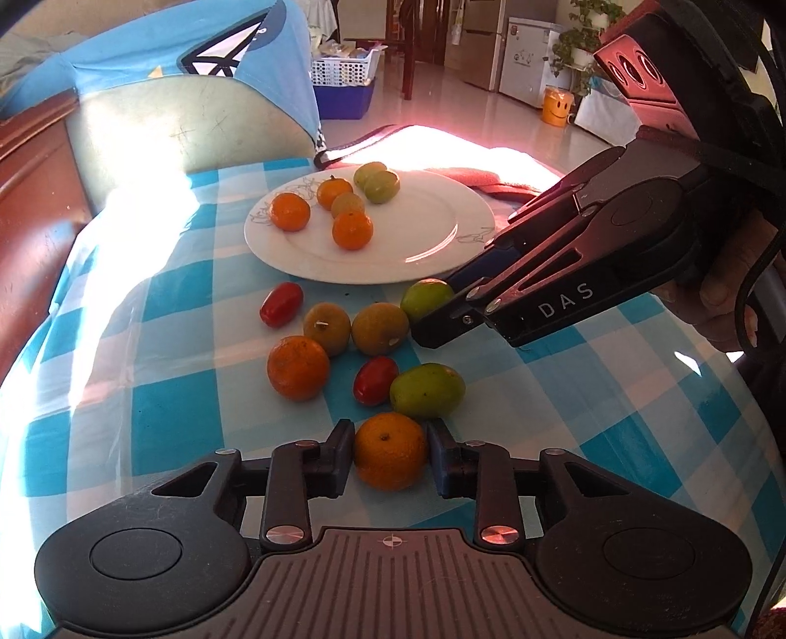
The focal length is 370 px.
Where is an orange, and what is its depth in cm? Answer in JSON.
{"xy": [391, 451], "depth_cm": 13.1}
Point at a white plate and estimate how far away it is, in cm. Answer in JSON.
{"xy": [437, 222], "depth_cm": 28.9}
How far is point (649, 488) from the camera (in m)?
0.15
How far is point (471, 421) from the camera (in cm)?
17.7
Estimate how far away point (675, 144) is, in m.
0.10
